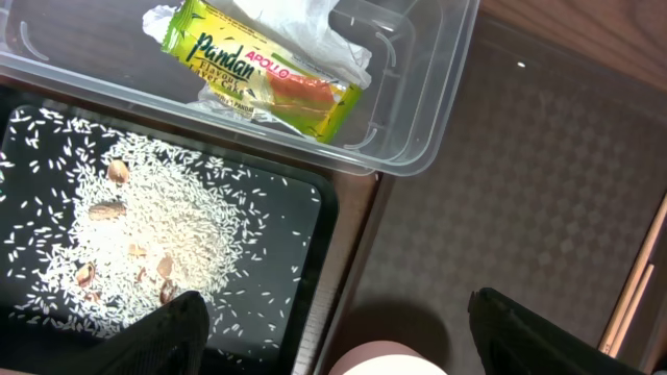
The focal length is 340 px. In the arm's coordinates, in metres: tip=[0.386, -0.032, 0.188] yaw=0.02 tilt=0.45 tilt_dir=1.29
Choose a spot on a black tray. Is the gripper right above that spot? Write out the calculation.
Black tray: pixel (304, 215)
Where the gripper would land: (302, 221)
Error right in the image ~ 0.001 m
Error up in the image ~ 0.006 m
Image right, in the arm's axes = (cos(yaw), sin(yaw)) = (cos(0.02), sin(0.02)) = (1.000, 0.020)
Image up, in the arm's axes = (-sin(yaw), cos(yaw)) = (-0.020, 1.000)
Move = error right * image right + error up * image up = 0.001 * (1.000, 0.020) + 0.006 * (-0.020, 1.000) = (0.001, 0.006) m
Goal = tip + move = (0.386, -0.032) + (0.001, 0.006) = (0.387, -0.026) m
Distance to move = sqrt(0.001**2 + 0.006**2) = 0.006 m
Lined up (within 0.02 m)? 0.006 < 0.02, so yes
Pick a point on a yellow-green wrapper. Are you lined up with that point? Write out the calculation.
Yellow-green wrapper: pixel (261, 78)
Where the gripper would land: (302, 221)
Error right in the image ~ -0.033 m
Error up in the image ~ 0.110 m
Image right, in the arm's axes = (cos(yaw), sin(yaw)) = (cos(0.02), sin(0.02)) = (1.000, 0.020)
Image up, in the arm's axes = (-sin(yaw), cos(yaw)) = (-0.020, 1.000)
Move = error right * image right + error up * image up = -0.033 * (1.000, 0.020) + 0.110 * (-0.020, 1.000) = (-0.035, 0.109) m
Goal = tip + move = (0.386, -0.032) + (-0.035, 0.109) = (0.351, 0.077) m
Distance to move = sqrt((-0.035)**2 + 0.109**2) = 0.114 m
Lined up (within 0.02 m)? 0.114 >= 0.02, so no
